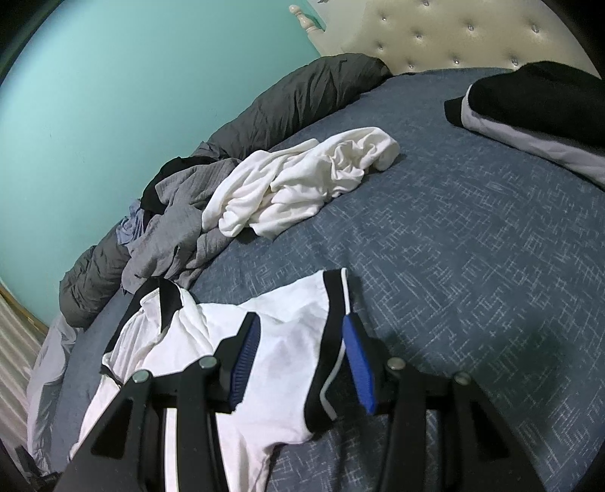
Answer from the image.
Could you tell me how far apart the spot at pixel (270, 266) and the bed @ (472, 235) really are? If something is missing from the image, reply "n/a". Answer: 8.6 inches
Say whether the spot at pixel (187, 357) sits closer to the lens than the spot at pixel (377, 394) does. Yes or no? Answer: no
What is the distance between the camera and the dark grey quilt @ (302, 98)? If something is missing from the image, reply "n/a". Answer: 24.0 inches
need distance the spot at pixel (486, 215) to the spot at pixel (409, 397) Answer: 7.0 inches
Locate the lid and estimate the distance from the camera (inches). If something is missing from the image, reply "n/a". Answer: n/a
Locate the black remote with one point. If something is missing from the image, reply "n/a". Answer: n/a
